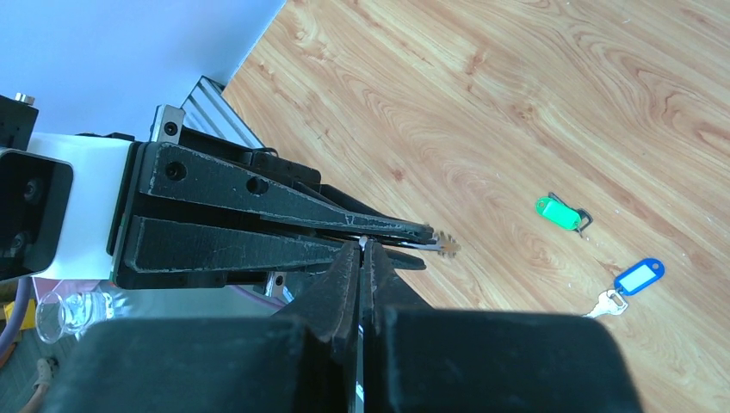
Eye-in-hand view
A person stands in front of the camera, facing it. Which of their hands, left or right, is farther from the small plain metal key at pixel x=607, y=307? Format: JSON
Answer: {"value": "right"}
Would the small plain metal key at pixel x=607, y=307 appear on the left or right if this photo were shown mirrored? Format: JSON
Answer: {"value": "left"}
